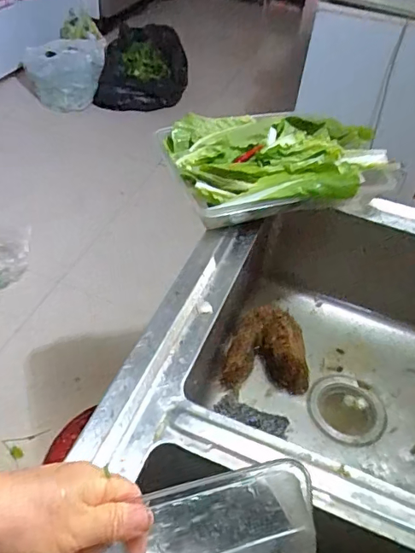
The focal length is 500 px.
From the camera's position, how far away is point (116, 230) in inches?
69.88

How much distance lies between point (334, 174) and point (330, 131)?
4.65 inches

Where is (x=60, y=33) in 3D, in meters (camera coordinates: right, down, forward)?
(-0.737, -1.215, 2.488)

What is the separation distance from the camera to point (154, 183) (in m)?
1.972

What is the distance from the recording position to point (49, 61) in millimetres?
2203

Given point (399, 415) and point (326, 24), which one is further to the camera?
point (326, 24)

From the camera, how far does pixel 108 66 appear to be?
224.5 cm

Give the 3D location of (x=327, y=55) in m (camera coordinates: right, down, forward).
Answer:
(0.384, -0.711, 1.621)

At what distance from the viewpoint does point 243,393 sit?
0.728 m

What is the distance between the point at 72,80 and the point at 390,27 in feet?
4.429

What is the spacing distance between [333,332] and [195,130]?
15.53 inches

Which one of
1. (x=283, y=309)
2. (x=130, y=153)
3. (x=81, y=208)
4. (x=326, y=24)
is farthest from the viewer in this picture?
(x=130, y=153)

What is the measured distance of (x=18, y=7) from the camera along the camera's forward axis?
2202 millimetres

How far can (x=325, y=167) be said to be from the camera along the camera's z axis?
2.263 ft

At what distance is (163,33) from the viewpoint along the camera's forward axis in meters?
2.371

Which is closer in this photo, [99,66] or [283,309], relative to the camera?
[283,309]

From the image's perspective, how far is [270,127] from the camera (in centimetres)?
72.2

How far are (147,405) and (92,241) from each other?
1.310 meters

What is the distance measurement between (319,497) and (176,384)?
174 millimetres

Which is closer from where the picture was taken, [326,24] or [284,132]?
[284,132]

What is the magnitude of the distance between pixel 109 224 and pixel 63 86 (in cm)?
81.7

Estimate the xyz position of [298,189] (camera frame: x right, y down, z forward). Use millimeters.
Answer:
(119, -115, 662)

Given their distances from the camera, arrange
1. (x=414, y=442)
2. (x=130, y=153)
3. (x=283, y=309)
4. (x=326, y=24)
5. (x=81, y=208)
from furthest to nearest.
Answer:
(x=130, y=153) > (x=81, y=208) > (x=326, y=24) > (x=283, y=309) > (x=414, y=442)
